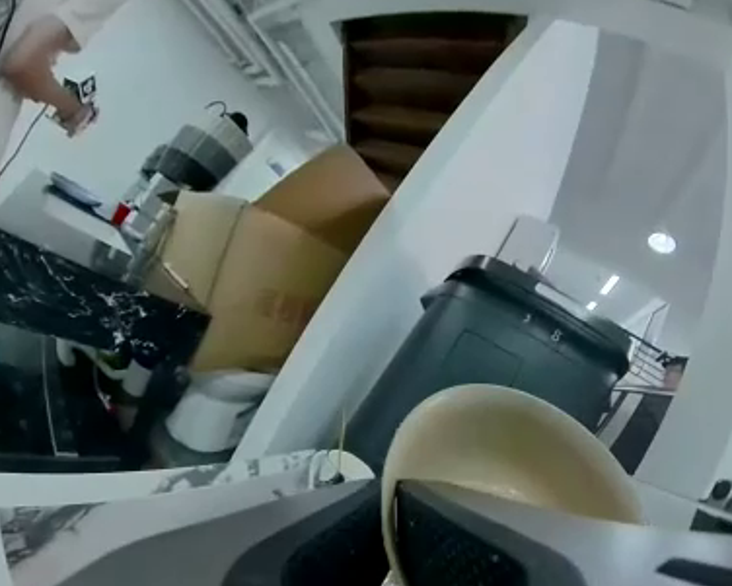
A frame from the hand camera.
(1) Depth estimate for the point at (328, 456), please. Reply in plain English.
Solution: Estimated at 349 mm.
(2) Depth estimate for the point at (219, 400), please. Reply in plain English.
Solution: Estimated at 966 mm.
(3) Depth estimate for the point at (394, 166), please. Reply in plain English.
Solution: Estimated at 2284 mm.
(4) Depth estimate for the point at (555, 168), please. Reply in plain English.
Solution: Estimated at 2272 mm.
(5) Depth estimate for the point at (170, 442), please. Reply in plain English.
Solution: Estimated at 892 mm.
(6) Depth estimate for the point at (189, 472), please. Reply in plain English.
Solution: Estimated at 244 mm.
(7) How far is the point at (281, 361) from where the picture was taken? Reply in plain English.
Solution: About 955 mm from the camera.
